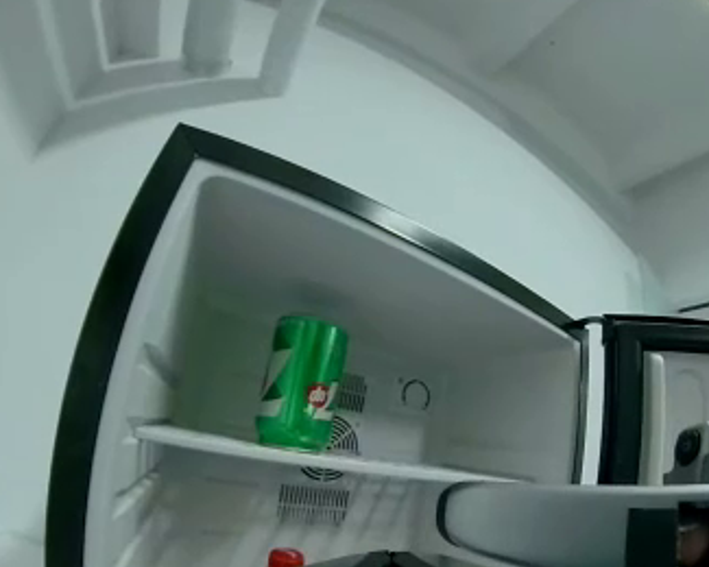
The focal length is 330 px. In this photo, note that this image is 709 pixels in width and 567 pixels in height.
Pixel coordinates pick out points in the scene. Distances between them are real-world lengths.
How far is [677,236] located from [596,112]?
1101 mm

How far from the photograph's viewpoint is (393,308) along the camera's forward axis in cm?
31.8

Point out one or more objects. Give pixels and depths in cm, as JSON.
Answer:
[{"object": "green can", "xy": [302, 380], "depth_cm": 24.8}]

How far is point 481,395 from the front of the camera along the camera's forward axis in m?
0.383

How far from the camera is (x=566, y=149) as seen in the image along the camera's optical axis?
73.96 inches

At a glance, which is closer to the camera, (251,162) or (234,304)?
(251,162)

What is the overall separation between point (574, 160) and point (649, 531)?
2.413 meters

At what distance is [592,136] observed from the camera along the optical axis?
2.142 meters

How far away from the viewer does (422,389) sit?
17.36 inches

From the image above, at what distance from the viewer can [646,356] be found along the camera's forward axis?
0.797 ft

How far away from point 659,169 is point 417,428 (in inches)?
120.70

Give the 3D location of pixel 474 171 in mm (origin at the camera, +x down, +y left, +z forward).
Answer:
(-436, -433, 1220)

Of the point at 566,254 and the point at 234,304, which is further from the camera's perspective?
the point at 566,254

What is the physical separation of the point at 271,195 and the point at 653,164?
314.6cm

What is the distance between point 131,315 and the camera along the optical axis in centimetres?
15.4

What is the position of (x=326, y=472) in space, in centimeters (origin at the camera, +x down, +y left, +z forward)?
(21.7, 3.8, 34.1)

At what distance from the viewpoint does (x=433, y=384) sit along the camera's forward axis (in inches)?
17.61

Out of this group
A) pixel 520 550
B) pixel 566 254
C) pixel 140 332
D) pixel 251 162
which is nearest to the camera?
pixel 520 550
